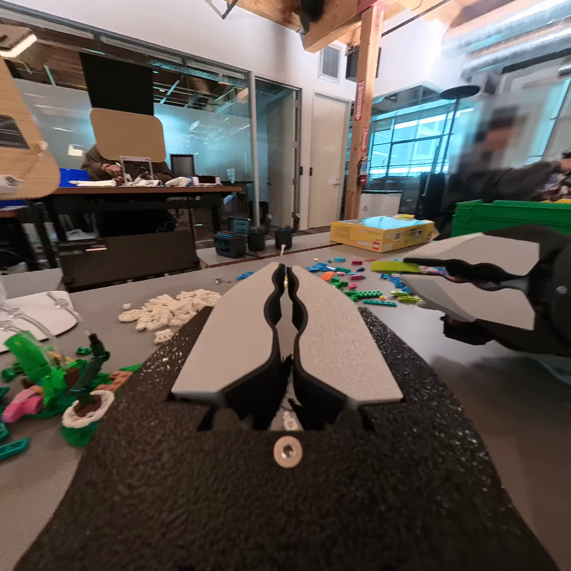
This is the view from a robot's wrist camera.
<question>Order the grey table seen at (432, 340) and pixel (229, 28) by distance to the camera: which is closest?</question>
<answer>It's the grey table seen at (432, 340).</answer>
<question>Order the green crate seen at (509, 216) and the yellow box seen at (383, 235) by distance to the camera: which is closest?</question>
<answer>It's the green crate.</answer>
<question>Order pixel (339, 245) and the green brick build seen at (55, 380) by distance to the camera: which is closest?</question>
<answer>It's the green brick build seen at (55, 380).</answer>
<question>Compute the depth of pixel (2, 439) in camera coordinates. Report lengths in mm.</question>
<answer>I'd estimate 165 millimetres.</answer>
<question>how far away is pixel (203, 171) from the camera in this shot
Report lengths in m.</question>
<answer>It's about 3.666 metres away.</answer>
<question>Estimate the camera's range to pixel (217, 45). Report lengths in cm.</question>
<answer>Estimated at 318.3 centimetres.</answer>
